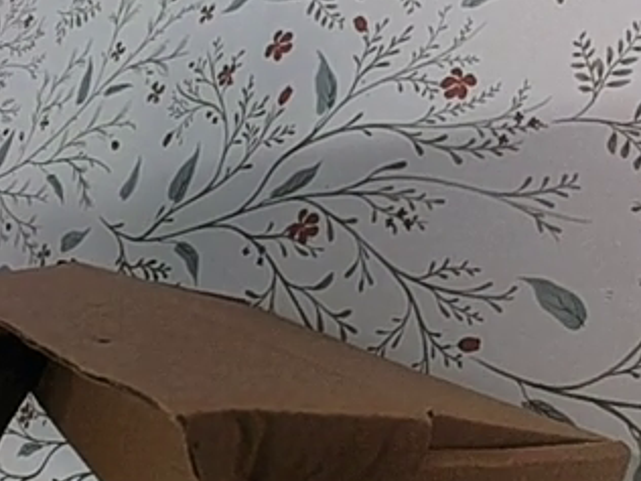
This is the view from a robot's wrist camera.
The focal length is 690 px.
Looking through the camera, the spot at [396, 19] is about 28.8 cm away.
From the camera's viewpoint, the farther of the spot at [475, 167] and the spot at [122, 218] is the spot at [122, 218].
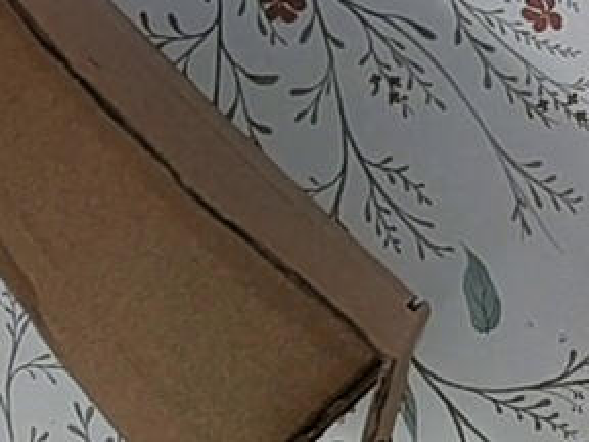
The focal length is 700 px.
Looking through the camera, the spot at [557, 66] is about 21.1 cm away.
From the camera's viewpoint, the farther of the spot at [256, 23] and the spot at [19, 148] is the spot at [256, 23].
